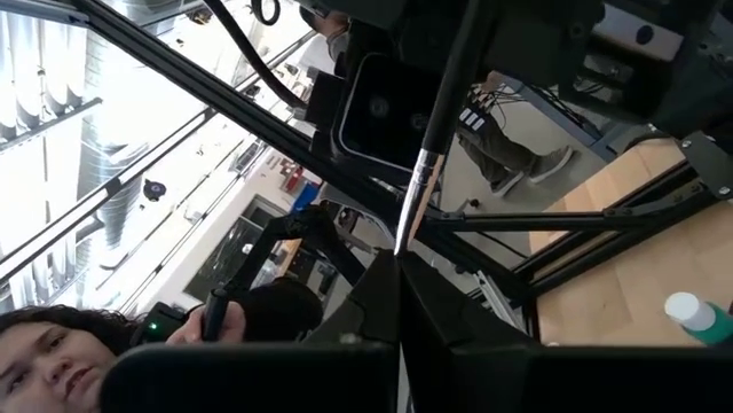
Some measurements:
**Question:** Is pixel (89, 116) set back farther from the camera than pixel (593, 125)? Answer yes or no.
**Answer:** yes

**Question:** Is pixel (723, 194) set back farther from the camera than pixel (136, 227)? Answer yes or no.
**Answer:** no

**Question:** Is pixel (572, 178) set back farther from the camera than pixel (318, 265)? Answer yes or no.
**Answer:** no

